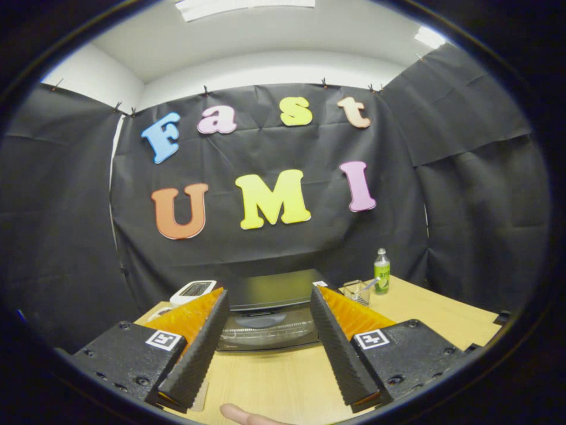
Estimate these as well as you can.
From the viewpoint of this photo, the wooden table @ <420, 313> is 36 cm away.
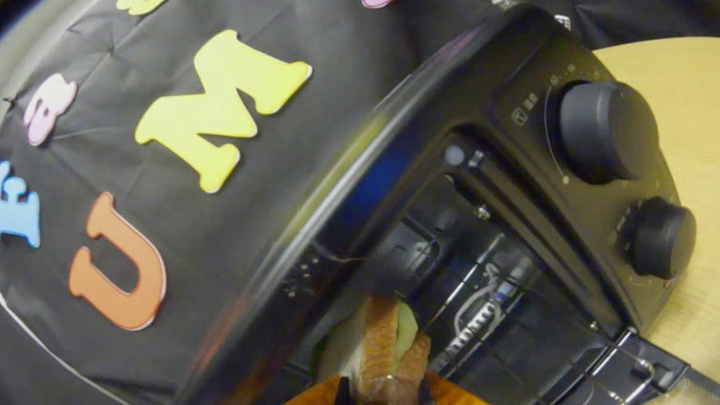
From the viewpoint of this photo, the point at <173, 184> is 59 cm away.
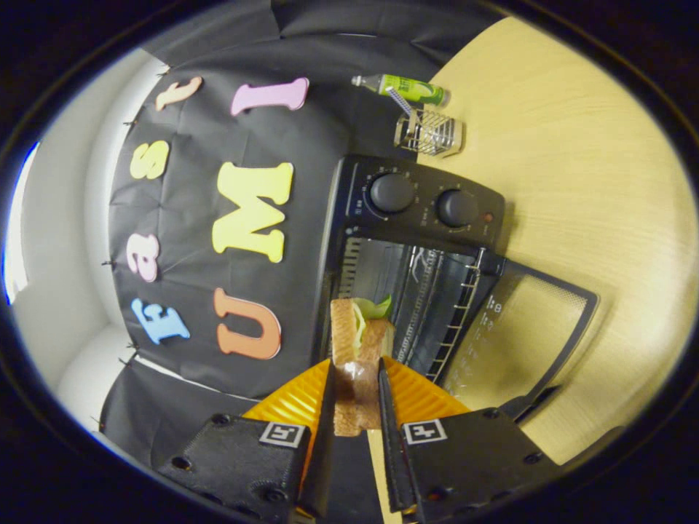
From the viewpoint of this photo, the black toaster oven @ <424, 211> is 16 cm away.
